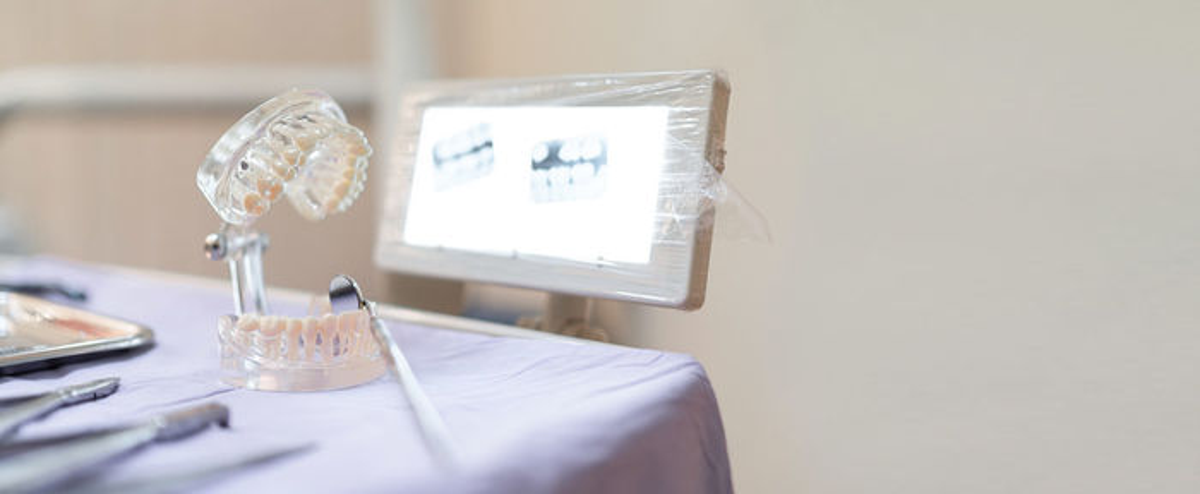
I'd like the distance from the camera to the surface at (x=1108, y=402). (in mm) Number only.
636
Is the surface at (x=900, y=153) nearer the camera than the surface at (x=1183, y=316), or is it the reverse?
surface at (x=1183, y=316)
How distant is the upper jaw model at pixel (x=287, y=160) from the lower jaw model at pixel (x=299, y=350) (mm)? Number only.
86
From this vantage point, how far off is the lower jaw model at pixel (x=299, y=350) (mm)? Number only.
527
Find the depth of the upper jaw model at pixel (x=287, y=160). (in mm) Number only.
557
